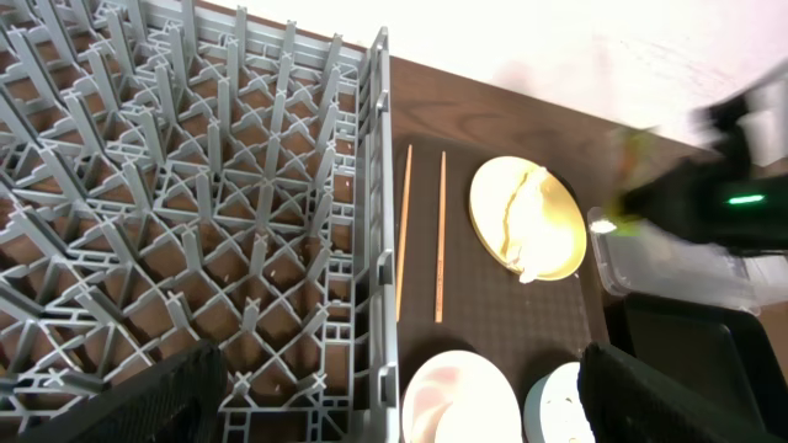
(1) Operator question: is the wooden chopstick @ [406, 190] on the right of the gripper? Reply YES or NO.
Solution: YES.
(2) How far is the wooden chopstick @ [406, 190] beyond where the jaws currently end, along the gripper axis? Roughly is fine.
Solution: Approx. 40cm.
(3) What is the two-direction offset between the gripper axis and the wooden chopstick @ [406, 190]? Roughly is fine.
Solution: Right: 1cm / down: 11cm.
